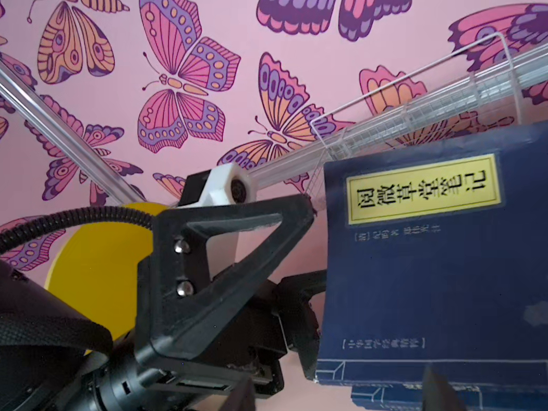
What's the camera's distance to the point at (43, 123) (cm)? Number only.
78
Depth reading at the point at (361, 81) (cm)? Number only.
47
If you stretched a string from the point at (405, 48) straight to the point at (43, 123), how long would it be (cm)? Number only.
71
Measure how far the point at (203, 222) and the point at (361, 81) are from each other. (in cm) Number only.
38
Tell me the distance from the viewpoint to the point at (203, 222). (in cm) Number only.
17
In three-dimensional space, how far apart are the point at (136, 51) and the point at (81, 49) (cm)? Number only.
11
